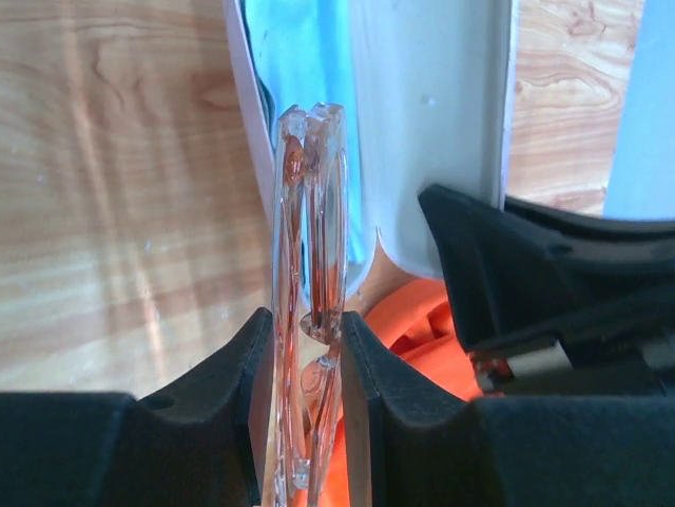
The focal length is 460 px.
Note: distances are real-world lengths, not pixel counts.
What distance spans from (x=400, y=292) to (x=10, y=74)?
0.779ft

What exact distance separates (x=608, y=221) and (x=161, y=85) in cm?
18.8

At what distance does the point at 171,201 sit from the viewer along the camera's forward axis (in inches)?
7.77

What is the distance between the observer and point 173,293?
0.208 m

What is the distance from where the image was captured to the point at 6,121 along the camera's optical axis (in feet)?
0.491

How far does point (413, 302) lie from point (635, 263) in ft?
0.525

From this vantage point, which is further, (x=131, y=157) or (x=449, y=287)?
(x=449, y=287)

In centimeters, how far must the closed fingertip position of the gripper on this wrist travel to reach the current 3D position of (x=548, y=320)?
8.9

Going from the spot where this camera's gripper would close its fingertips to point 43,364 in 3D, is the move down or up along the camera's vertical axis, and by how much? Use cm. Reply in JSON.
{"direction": "down", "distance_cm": 2.5}

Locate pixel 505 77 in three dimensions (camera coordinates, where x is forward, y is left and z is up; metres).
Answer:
(0.172, -0.062, 0.065)

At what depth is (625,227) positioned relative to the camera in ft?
0.578

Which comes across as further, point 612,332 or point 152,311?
point 152,311

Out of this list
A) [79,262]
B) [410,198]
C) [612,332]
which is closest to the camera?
[612,332]

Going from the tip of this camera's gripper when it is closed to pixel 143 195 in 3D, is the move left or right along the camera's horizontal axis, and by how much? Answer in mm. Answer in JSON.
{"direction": "left", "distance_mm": 73}

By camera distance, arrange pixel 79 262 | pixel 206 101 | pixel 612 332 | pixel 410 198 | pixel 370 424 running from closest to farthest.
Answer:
pixel 370 424, pixel 612 332, pixel 79 262, pixel 206 101, pixel 410 198

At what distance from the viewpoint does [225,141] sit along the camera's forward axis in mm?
209

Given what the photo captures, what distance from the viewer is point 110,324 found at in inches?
7.51

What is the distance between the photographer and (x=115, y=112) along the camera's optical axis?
17.3 cm

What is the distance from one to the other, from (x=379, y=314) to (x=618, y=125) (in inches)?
17.72

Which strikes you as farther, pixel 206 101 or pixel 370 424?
pixel 206 101

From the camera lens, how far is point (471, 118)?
0.628 feet

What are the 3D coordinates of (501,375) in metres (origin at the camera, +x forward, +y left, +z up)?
(0.194, -0.068, -0.051)

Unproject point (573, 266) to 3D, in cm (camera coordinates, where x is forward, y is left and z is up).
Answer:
(16.0, -8.1, -0.5)

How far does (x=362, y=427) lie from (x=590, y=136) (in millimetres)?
537

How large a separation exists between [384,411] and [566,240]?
13.6 centimetres

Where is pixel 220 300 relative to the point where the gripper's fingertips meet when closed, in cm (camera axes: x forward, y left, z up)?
(7.9, 5.0, -0.4)

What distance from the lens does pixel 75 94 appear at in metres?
0.162
